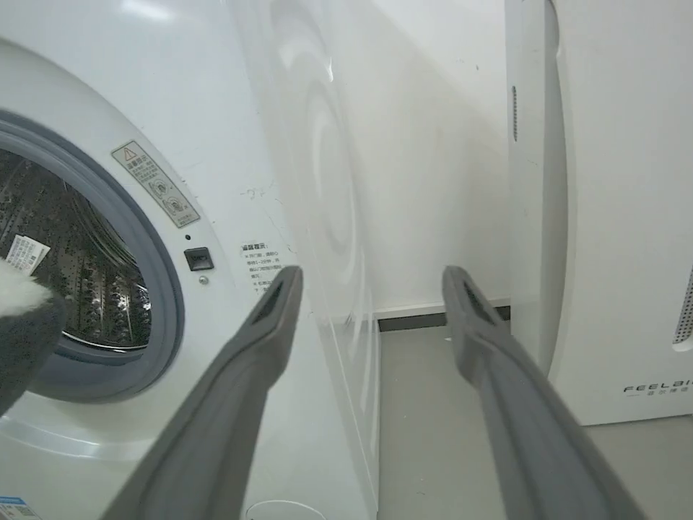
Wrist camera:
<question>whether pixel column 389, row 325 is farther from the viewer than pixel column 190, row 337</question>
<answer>Yes.</answer>
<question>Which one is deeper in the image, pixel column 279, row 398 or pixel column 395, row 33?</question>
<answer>Pixel column 395, row 33 is further.</answer>
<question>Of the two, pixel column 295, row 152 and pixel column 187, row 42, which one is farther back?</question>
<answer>Pixel column 295, row 152 is farther.</answer>
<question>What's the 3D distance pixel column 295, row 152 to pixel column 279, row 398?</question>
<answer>Best guess: 0.253 metres.</answer>
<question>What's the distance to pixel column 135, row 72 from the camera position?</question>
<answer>0.258 metres.</answer>
